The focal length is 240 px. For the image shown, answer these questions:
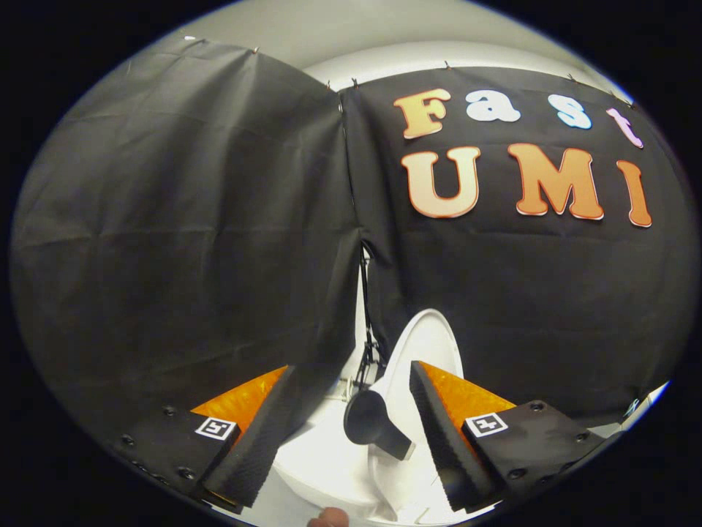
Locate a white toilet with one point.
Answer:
(319,468)

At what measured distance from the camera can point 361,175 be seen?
1044 mm

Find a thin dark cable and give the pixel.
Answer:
(365, 322)

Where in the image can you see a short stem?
(371,421)

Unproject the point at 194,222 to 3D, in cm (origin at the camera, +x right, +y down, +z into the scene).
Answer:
(-42.6, -13.4, 54.7)

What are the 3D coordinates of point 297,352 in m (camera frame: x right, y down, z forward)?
(-0.205, 0.381, 0.831)

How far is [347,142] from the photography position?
1.031 metres

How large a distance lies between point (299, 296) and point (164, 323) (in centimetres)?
49.0

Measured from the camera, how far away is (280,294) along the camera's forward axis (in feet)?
2.583

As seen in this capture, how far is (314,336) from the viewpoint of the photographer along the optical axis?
2.965 feet

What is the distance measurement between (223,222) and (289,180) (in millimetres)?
321

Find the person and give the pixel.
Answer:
(328, 518)

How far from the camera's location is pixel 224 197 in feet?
2.021

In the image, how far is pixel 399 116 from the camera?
0.892 m

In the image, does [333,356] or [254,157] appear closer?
[254,157]

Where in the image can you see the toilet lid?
[425,344]

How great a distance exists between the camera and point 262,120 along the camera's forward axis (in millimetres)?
685

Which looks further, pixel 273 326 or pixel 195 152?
pixel 273 326

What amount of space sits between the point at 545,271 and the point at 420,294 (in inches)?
21.48

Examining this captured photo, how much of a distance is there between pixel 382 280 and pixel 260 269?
60.0 cm

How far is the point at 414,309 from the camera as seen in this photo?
3.434ft

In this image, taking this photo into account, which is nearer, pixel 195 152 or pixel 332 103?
pixel 195 152
